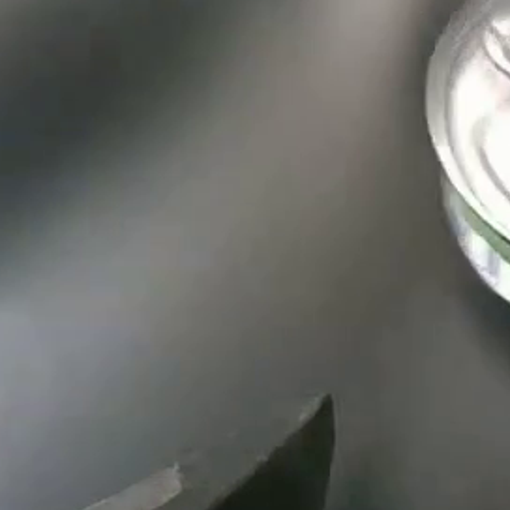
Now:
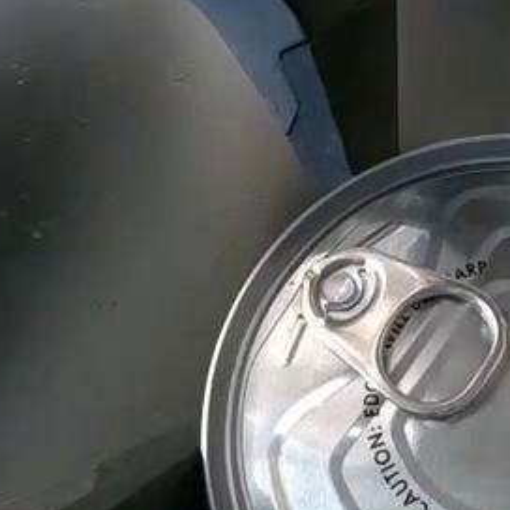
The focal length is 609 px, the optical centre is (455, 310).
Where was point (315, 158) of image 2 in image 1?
moved
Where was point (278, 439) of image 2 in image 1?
moved
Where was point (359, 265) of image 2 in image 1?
moved
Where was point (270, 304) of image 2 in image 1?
moved
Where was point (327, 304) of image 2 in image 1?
moved
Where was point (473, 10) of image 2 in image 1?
out of view
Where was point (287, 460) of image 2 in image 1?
moved
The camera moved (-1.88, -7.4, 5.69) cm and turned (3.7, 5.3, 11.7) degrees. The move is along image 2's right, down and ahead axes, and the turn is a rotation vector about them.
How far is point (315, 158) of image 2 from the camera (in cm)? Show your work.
Match in image 1: it moved, so can't triangulate
Depth by eye: about 10.0 cm
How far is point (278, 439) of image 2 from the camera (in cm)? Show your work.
Match in image 1: it moved, so can't triangulate
Depth by eye: about 8.2 cm
